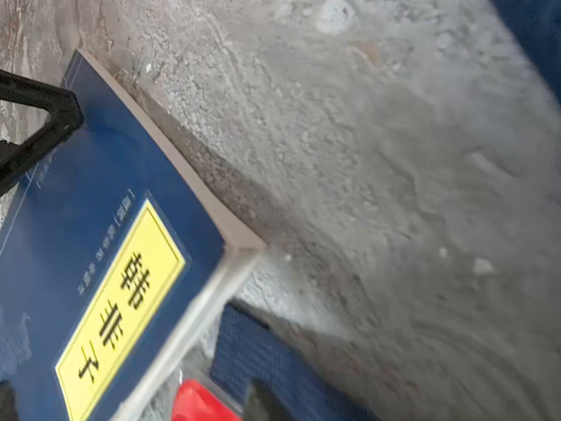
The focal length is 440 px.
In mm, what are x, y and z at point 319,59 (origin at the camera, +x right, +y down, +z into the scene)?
(10, -42, 136)

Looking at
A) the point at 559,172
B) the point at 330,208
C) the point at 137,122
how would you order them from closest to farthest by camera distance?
the point at 559,172, the point at 330,208, the point at 137,122

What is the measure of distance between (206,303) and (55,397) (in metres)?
0.095

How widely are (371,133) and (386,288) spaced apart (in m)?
0.037

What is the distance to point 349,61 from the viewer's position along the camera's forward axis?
5.18 inches

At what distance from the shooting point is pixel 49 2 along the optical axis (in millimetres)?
211

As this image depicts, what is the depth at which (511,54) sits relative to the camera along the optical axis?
115mm

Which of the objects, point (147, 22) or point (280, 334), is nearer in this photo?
point (280, 334)

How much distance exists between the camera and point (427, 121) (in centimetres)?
12.3

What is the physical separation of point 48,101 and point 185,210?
0.068 meters

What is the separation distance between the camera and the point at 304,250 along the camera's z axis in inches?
5.48

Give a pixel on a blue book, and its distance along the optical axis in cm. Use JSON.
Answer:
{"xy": [95, 204], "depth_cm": 17.2}

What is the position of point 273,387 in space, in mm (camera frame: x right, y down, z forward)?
(-4, 48, 143)

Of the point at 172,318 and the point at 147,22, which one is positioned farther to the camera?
the point at 147,22

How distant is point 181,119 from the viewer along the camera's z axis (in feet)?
0.531

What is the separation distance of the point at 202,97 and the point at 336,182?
5.6 cm

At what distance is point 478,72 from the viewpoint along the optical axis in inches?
4.64

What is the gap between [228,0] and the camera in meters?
0.151
